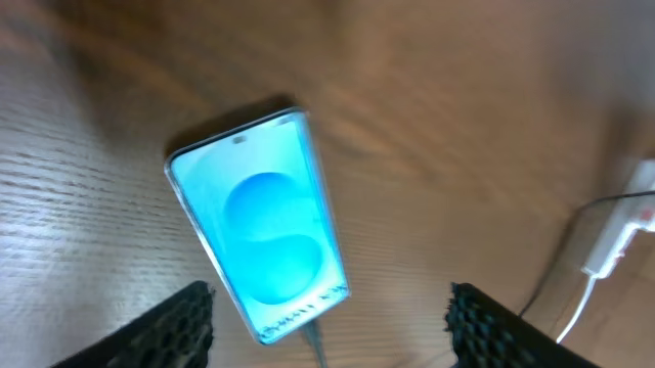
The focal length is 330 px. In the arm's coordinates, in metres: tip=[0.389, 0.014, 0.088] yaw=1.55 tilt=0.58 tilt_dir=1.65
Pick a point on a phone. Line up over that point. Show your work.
Phone: pixel (244, 175)
Where the gripper would land: (229, 191)
Offset right in the picture: about 0.009 m
Offset up in the picture: about 0.007 m
Picture right, in the arm's axes = (cos(yaw), sin(yaw)) = (cos(1.55), sin(1.55)) = (0.021, 1.000)
Picture up, in the arm's axes = (-sin(yaw), cos(yaw)) = (-1.000, 0.021)
Move = offset right * picture right + offset up * picture up = 0.009 * (0.021, 1.000) + 0.007 * (-1.000, 0.021) = (-0.007, 0.009) m
Goal = tip + move = (0.389, 0.014) + (-0.007, 0.009) = (0.382, 0.023) m
Length of the move = sqrt((-0.007)^2 + 0.009^2) = 0.011 m
Lined up to begin with (within 0.02 m)? 0.011 < 0.02, so yes
